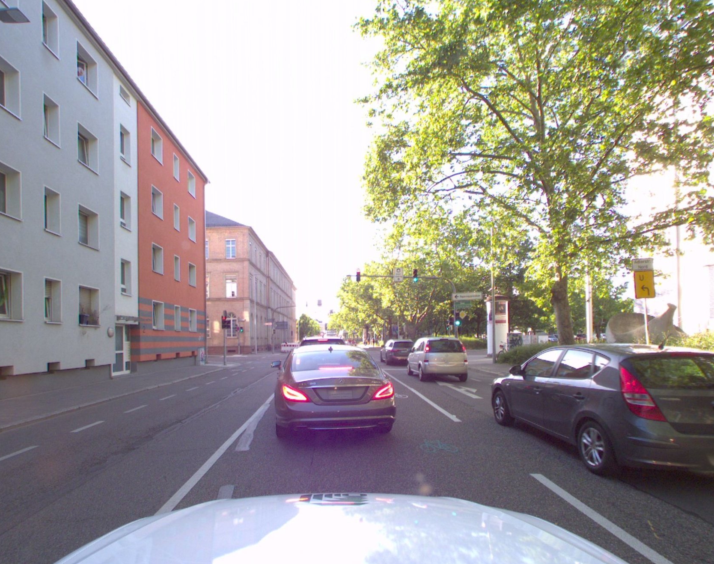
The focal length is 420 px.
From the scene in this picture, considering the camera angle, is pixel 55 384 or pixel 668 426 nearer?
pixel 668 426

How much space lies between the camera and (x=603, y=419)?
14.8 feet

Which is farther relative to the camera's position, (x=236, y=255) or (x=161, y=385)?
(x=236, y=255)

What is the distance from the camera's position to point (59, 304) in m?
12.4

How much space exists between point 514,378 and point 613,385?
234 centimetres

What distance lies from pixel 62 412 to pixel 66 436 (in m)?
3.04

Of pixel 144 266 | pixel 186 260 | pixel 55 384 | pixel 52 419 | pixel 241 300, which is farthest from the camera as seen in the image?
pixel 241 300

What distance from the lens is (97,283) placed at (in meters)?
14.5

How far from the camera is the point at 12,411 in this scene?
28.0 ft

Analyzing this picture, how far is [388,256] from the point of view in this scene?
4900 centimetres

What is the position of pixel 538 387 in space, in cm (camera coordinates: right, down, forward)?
(256, 151, 599)

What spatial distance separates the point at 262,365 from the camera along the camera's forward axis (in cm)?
2474

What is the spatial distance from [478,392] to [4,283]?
43.9 ft

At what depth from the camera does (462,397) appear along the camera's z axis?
34.8 feet

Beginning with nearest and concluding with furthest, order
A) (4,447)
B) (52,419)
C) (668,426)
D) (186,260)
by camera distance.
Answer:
1. (668,426)
2. (4,447)
3. (52,419)
4. (186,260)

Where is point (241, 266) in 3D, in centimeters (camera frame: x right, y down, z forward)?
(-1267, -156, 4446)

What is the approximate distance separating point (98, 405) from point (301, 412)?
7.55 m

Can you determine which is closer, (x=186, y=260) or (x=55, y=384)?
(x=55, y=384)

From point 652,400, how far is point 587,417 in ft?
2.78

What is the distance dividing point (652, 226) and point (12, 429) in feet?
61.8

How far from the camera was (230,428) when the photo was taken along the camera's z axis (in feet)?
22.9

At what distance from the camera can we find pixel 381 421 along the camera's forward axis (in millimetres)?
5676

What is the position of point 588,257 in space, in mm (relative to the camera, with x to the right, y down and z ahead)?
(10235, -935, 19706)
